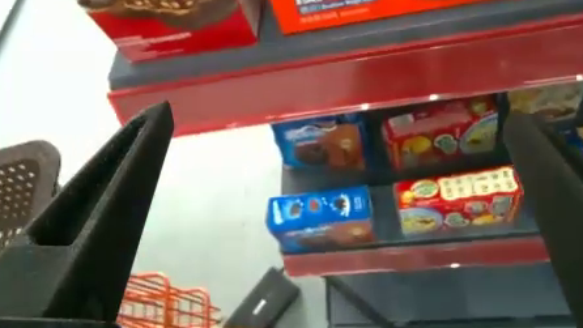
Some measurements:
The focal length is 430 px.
Query: Find the distance between the point at (281, 46) and the camera.
Result: Looks like 25.3 cm.
Query: Estimate the real-world distance between the point at (281, 46) and the point at (192, 158).
Result: About 110.9 cm apart.
Query: Can you tell me which is farther away, the point at (354, 96) or the point at (153, 242)?
Result: The point at (153, 242) is further away.
Query: Report the point-to-point distance between the point at (161, 233) and the point at (354, 96).
Result: Approximately 107.5 cm.
Query: Guess how far the point at (161, 233) is from the lens.
Result: Close to 122.7 cm.
Query: Can you tell me which is farther away, the point at (332, 255) or the point at (537, 51)?
Result: The point at (332, 255).
Query: Where along the depth axis is the point at (192, 158), counting from the camera?
Result: The depth is 132.1 cm.
